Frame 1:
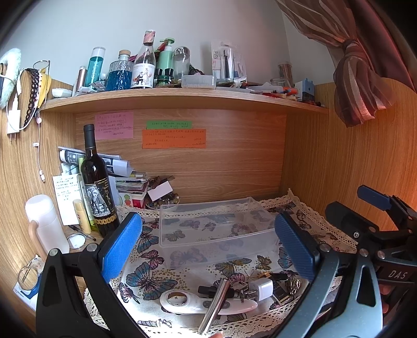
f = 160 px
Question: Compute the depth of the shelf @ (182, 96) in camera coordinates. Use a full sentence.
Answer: The shelf @ (182, 96) appears at a camera distance of 11.0 inches.

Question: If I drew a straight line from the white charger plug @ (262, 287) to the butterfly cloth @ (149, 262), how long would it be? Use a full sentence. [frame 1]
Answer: The direct distance between the white charger plug @ (262, 287) and the butterfly cloth @ (149, 262) works out to 8.8 inches.

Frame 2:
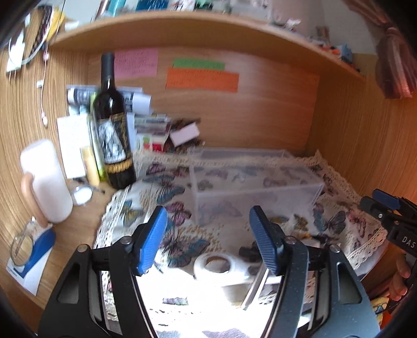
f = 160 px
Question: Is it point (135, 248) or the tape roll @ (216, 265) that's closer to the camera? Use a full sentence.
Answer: Of point (135, 248) and the tape roll @ (216, 265), the camera is closer to point (135, 248).

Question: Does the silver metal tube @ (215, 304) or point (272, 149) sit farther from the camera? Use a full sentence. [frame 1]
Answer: When the silver metal tube @ (215, 304) and point (272, 149) are compared by camera distance, the farther is point (272, 149).

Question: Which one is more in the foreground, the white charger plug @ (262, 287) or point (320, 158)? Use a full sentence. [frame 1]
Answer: In the comparison between the white charger plug @ (262, 287) and point (320, 158), the closer to the camera is the white charger plug @ (262, 287).

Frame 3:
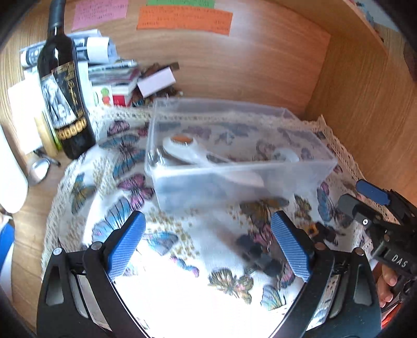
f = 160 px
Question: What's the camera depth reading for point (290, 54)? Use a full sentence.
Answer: The range from the camera to point (290, 54) is 12.2 inches.

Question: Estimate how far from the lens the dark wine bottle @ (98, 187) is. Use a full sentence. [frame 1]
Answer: In camera coordinates, the dark wine bottle @ (98, 187) has a depth of 11.7 inches.

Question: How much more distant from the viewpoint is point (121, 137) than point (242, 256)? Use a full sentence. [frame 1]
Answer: Subtracting the depth of point (242, 256) from that of point (121, 137) gives 6.0 inches.

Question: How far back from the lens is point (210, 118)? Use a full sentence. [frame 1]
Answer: The estimated depth of point (210, 118) from the camera is 19.7 inches.

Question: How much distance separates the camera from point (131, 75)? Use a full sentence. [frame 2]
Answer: Point (131, 75) appears at a camera distance of 14.2 inches.

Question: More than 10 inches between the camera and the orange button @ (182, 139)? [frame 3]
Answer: No.

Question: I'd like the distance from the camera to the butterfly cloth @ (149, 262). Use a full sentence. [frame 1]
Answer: The camera sees the butterfly cloth @ (149, 262) at a depth of 10.7 inches.

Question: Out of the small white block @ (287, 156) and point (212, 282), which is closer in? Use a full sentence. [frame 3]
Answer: Between point (212, 282) and the small white block @ (287, 156), the nearer to the camera turns out to be point (212, 282).

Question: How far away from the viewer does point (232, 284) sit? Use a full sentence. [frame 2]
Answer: Point (232, 284) has a depth from the camera of 6.4 inches.

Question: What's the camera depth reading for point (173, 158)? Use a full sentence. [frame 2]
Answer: The range from the camera to point (173, 158) is 15.1 inches.

